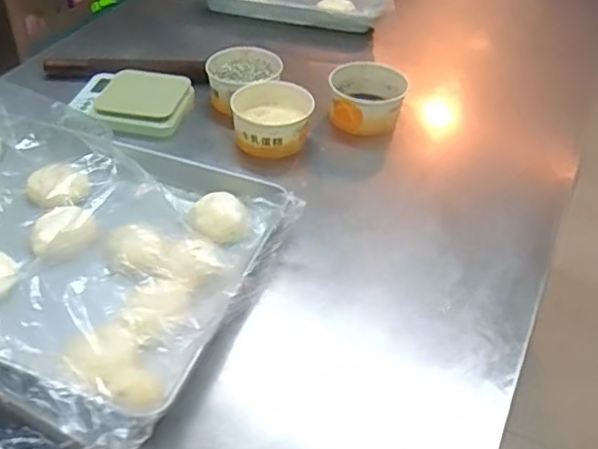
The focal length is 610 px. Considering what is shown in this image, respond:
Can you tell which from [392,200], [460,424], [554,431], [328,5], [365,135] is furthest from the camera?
[554,431]

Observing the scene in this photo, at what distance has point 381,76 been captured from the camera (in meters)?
1.10

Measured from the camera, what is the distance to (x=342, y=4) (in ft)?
4.42

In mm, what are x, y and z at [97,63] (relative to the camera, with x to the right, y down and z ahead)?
(-392, -311, 1161)

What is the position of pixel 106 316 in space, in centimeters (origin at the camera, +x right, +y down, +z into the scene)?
(-20.6, 9.8, 63.0)

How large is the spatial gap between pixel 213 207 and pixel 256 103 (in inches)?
9.57

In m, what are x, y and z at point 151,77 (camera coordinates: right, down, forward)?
(-0.268, -0.264, 1.092)

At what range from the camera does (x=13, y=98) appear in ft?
3.18

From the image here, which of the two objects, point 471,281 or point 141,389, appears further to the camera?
point 471,281

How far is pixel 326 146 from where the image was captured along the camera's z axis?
1.04 metres

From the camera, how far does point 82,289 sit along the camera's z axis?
2.109 ft

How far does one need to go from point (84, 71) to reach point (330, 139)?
0.50 meters

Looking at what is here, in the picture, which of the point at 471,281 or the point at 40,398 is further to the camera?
the point at 471,281

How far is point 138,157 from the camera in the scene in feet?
2.92

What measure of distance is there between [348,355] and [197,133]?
1.789 feet

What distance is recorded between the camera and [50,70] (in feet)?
3.76

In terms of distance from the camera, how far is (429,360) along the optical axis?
71.9 centimetres

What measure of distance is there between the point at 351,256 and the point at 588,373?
1171 millimetres

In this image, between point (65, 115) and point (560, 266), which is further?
point (560, 266)

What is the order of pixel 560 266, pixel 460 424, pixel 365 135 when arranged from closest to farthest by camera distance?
pixel 460 424, pixel 365 135, pixel 560 266

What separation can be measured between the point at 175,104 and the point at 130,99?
83 millimetres

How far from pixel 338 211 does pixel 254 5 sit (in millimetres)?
682

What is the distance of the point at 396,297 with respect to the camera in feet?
2.57
